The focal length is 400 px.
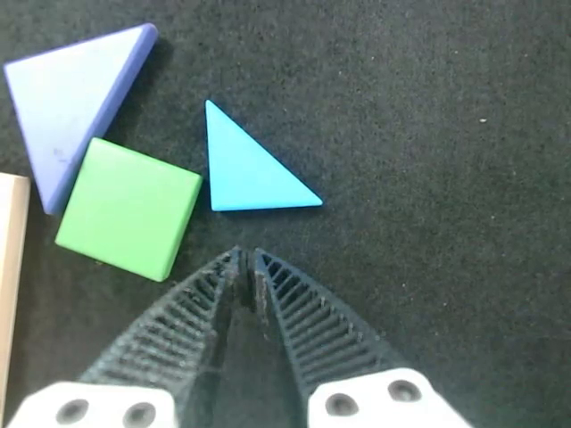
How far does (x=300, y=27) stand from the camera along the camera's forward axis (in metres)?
0.136

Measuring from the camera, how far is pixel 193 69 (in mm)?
137

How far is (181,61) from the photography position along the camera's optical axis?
0.448ft

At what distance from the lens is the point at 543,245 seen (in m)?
0.136

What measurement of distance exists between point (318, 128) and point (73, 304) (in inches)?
4.01

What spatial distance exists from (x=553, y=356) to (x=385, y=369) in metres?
0.090

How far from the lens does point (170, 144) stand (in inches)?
5.39

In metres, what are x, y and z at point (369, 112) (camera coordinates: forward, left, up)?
(0.136, -0.030, 0.032)

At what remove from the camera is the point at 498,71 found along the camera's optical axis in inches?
5.34

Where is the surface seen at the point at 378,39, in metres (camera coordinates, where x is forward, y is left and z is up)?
(0.136, -0.033, 0.056)

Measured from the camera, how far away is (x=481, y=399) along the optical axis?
136 millimetres

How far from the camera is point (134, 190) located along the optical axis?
13.0 cm

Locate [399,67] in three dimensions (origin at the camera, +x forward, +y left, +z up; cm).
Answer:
(13.6, -4.0, 4.7)

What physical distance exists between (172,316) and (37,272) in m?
0.071

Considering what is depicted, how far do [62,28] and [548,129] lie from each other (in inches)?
6.55

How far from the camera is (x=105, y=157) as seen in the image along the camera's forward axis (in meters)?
0.130

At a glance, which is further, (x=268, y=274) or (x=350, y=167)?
(x=350, y=167)

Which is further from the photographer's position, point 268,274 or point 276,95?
point 276,95

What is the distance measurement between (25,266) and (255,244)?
7.9cm
